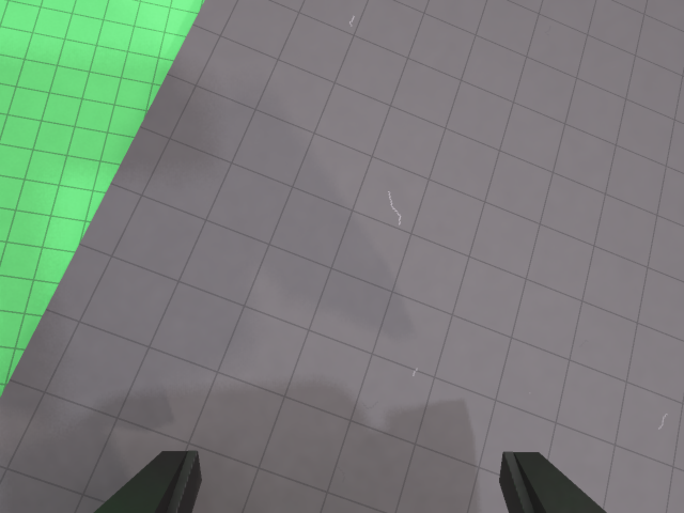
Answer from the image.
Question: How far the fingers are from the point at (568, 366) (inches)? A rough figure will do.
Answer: It measures 3in.

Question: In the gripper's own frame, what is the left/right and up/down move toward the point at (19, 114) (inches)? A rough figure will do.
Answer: Slide 4in left and 3in up.

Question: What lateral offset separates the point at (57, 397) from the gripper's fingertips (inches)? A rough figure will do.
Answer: It comes to 3in left.

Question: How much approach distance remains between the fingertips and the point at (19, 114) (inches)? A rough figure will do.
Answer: Around 2in forward.

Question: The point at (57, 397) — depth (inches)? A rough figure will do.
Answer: It's 6in away.

